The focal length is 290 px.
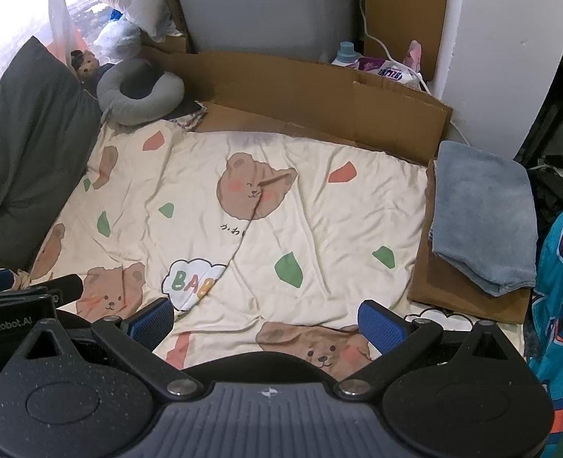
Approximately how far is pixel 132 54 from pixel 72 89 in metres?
0.24

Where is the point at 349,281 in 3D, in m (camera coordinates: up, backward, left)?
(-0.105, -0.574, -0.136)

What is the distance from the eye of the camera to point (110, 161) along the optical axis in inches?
31.64

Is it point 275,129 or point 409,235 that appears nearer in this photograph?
point 409,235

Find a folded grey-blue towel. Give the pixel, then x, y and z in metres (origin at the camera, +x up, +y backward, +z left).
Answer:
[483, 217], at (0.023, -0.461, -0.383)

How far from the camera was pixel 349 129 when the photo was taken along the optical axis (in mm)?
757

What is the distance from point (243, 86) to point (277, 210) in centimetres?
44.7

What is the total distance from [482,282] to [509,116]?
384 millimetres

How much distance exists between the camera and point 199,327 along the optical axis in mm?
556

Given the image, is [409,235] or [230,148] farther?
[230,148]

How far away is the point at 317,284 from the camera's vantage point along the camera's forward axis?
57.9cm

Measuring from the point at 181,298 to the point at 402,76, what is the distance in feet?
2.40

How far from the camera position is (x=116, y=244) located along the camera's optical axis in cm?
67.9

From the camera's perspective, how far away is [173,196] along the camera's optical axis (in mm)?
744

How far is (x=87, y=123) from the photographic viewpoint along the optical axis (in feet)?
2.51

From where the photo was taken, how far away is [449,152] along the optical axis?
539 millimetres

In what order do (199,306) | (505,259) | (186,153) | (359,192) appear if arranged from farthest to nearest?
1. (186,153)
2. (359,192)
3. (199,306)
4. (505,259)

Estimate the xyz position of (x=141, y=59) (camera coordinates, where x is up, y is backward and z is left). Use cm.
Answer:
(59.6, -82.2, 48.4)

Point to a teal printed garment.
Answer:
[562, 280]
